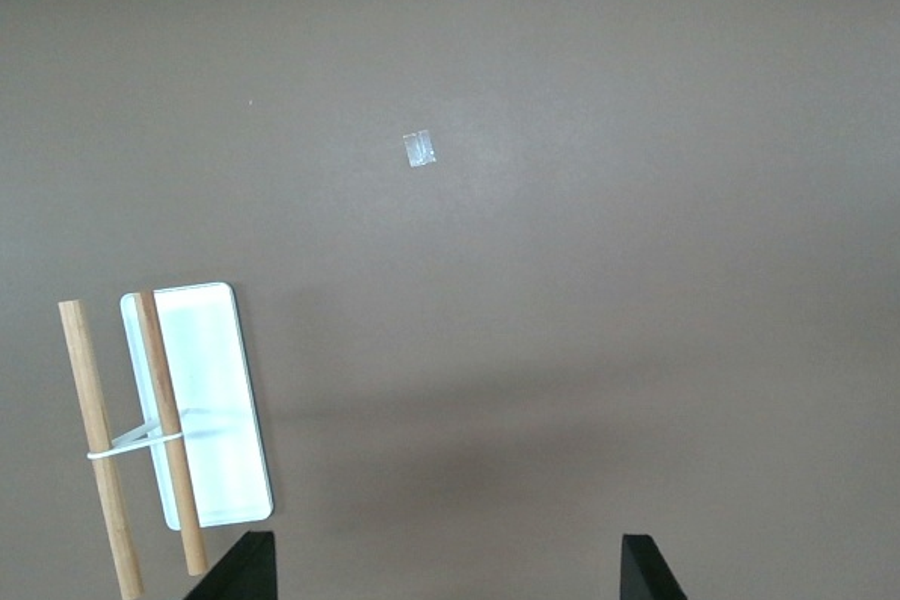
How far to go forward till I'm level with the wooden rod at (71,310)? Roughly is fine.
approximately 27 cm
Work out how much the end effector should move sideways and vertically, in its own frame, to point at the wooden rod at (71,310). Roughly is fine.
30 cm left, then 5 cm up
